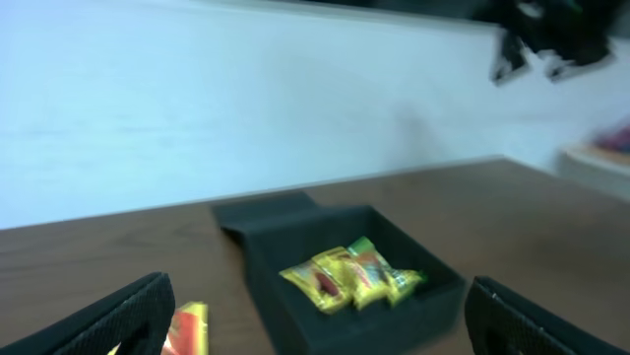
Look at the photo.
Would you say the spot at (x=248, y=335) sits under 6.6 inches away from the camera?

No

What is the direct line distance between the spot at (x=248, y=335) and the spot at (x=225, y=220)? [inches] Number only.

10.2

From this vantage point, how far off is the spot at (x=105, y=318)? [inches] Number only.

2.7

Need depth of the spot at (x=592, y=20) from the camera. [inches] Number only.

14.7

Work out how far the spot at (x=558, y=56) is from the camera's viewpoint. [inches] Number only.

16.7

What's the range from the camera to the spot at (x=308, y=35)? [inches] Number only.

25.9

How far is the spot at (x=308, y=35) located from the spot at (x=105, y=318)? [inches] Number only.

26.5

